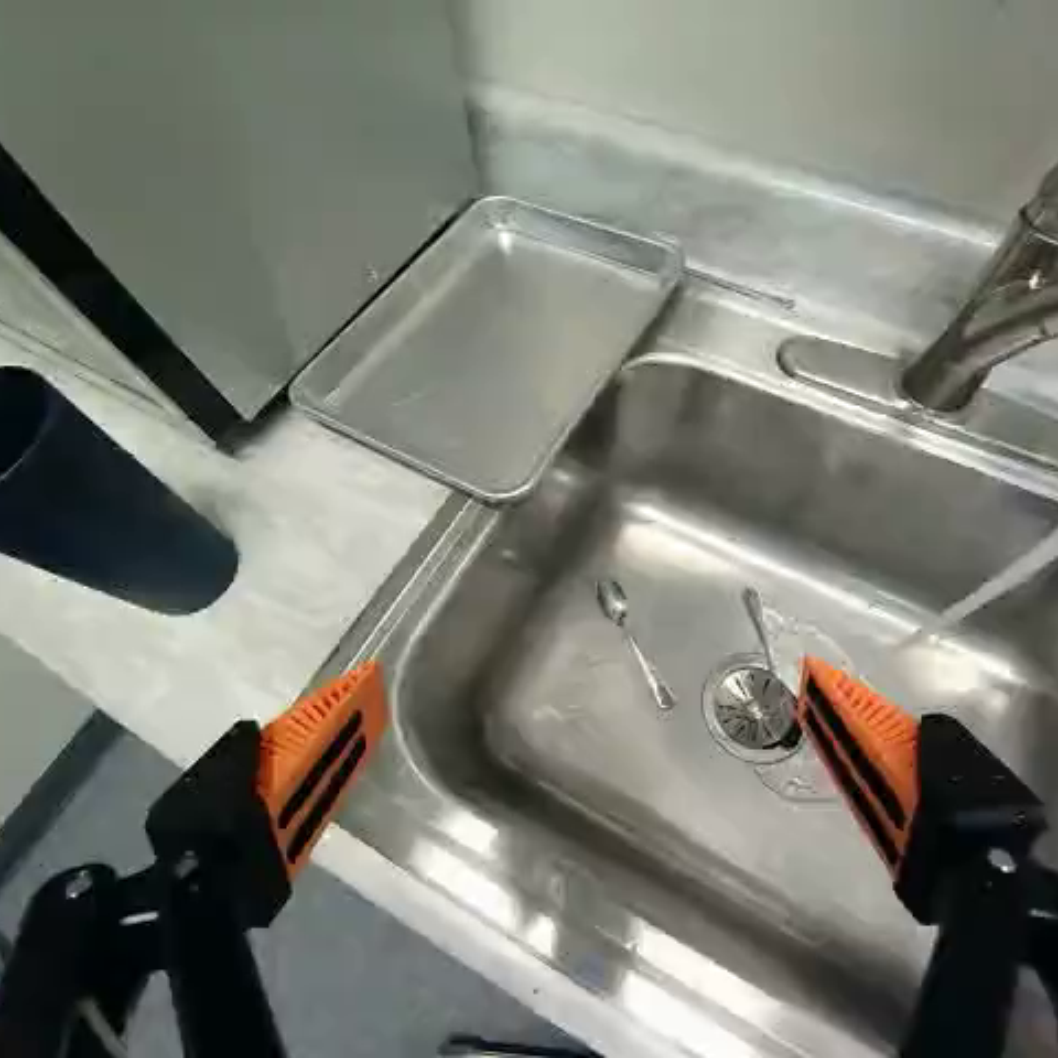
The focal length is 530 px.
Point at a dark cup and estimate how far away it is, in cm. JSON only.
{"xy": [51, 505], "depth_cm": 25.8}
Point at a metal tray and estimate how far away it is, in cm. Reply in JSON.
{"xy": [472, 364], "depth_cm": 49.2}
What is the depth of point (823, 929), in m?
0.472
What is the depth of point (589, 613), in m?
0.604
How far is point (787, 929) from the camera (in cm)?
47.2
